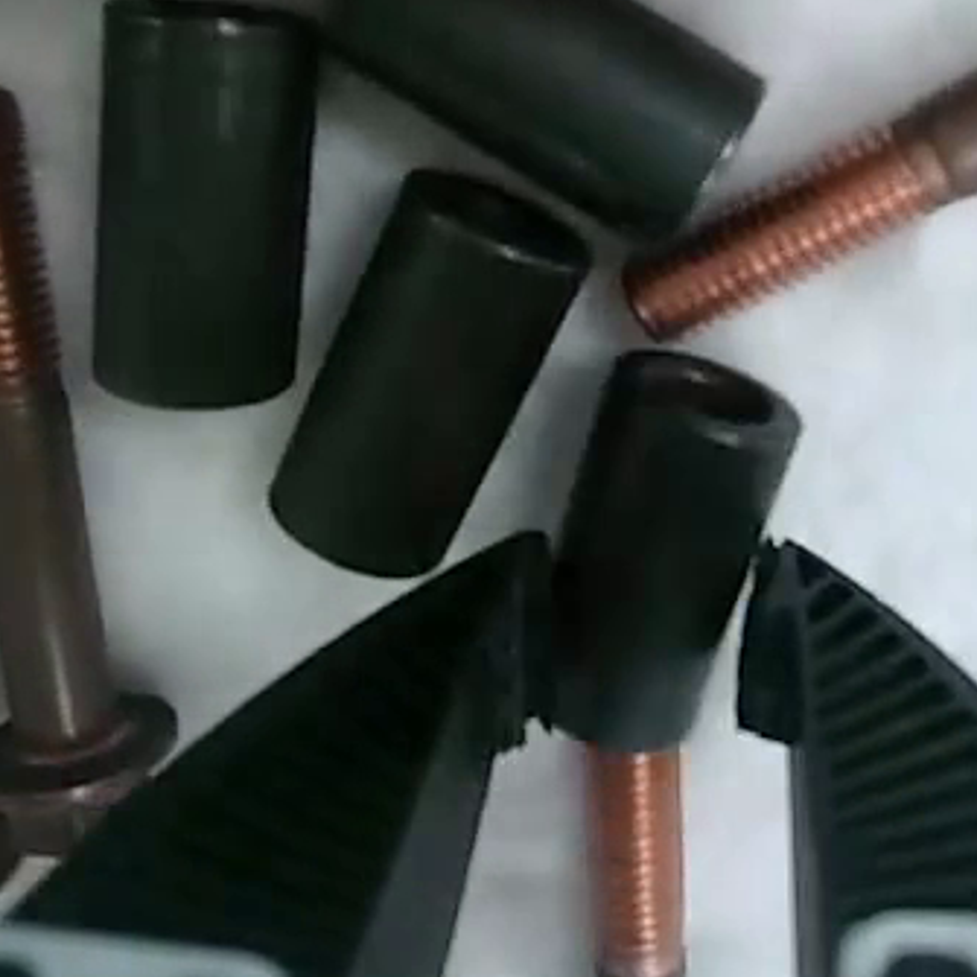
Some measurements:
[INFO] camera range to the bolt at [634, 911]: 0.137 metres
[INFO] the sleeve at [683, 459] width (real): 0.017 metres
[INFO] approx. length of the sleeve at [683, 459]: 0.037 metres
